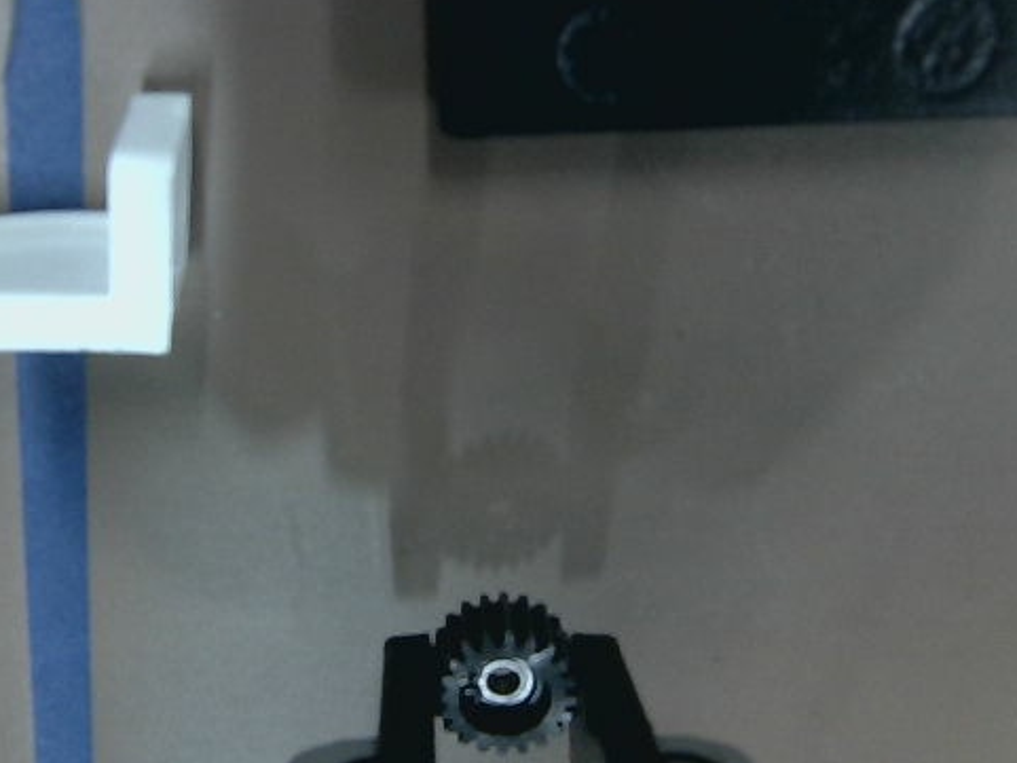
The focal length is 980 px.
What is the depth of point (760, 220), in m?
0.148
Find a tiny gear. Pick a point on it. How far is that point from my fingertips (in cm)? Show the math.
Where the fingertips would meet: pixel (500, 697), depth: about 16.0 cm
Tiny gear: pixel (500, 649), depth: about 14.9 cm
Forward = object depth - fingertip depth = 14.9 - 16.0 = -1.1 cm
Right of the fingertips: about -0.1 cm
Down from the fingertips: about -1.1 cm
Distance = sqrt(forward^2 + right^2 + down^2) = sqrt((-1.1)^2 + (-0.1)^2 + (-1.1)^2) = 1.6 cm
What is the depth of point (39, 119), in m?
0.131
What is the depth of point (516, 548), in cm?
16.8
